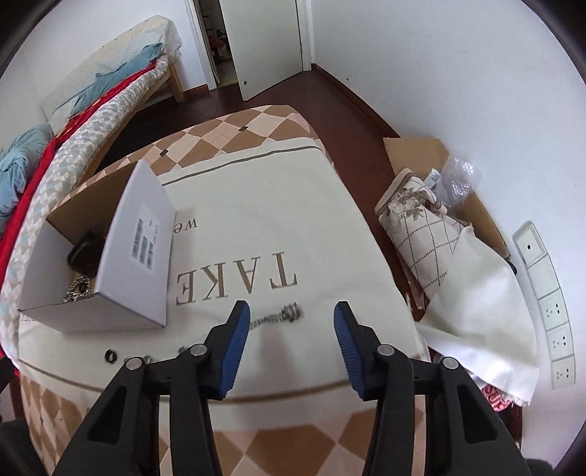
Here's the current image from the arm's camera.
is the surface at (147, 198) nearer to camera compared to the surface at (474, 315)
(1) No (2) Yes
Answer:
(2) Yes
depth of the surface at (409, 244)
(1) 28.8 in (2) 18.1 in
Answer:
(2) 18.1 in
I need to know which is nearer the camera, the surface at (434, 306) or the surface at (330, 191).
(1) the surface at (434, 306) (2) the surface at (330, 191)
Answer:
(2) the surface at (330, 191)
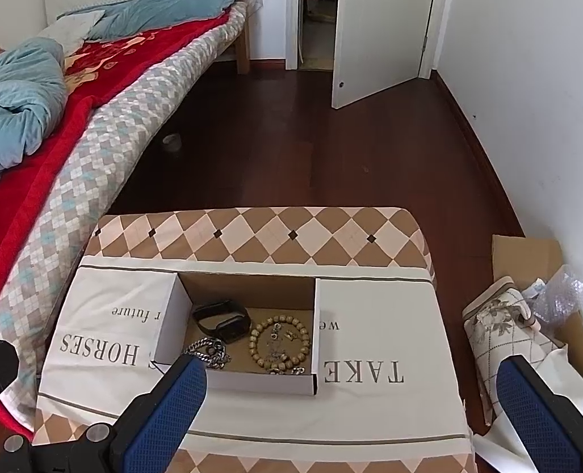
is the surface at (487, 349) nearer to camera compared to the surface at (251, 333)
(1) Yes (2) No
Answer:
(2) No
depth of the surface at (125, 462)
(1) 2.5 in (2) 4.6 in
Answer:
(1) 2.5 in
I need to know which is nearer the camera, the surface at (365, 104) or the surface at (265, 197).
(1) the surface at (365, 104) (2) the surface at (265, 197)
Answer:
(2) the surface at (265, 197)
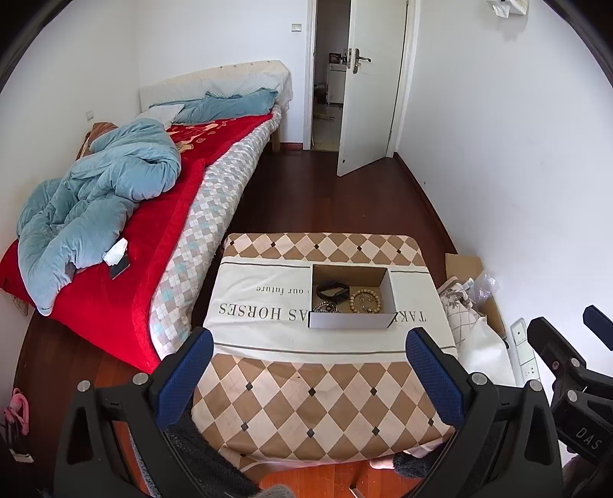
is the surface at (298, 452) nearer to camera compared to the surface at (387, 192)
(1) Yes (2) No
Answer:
(1) Yes
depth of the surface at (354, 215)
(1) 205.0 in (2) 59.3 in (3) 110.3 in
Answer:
(2) 59.3 in
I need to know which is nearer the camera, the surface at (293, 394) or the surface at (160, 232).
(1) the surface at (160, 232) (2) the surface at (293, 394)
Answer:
(2) the surface at (293, 394)
